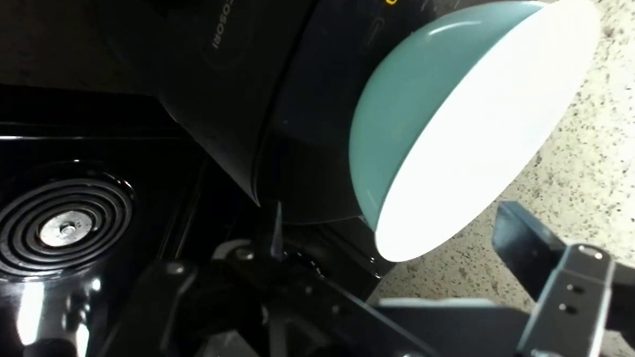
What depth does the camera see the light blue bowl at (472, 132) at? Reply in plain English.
Roughly 0.278 metres.
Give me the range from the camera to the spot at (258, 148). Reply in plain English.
Close to 0.246 metres.
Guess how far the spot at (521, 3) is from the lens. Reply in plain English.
Estimated at 0.199 metres.
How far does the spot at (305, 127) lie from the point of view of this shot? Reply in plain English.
Roughly 0.253 metres.
